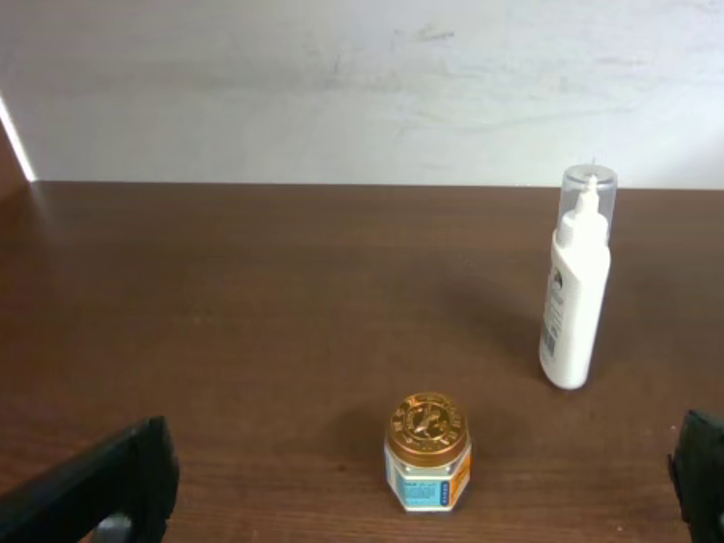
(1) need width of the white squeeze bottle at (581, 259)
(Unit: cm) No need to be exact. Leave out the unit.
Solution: 3
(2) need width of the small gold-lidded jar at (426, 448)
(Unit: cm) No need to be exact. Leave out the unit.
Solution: 4
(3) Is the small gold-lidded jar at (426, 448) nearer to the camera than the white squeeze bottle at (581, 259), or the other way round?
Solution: small gold-lidded jar
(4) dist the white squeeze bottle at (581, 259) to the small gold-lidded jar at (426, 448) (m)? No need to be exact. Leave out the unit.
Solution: 0.14
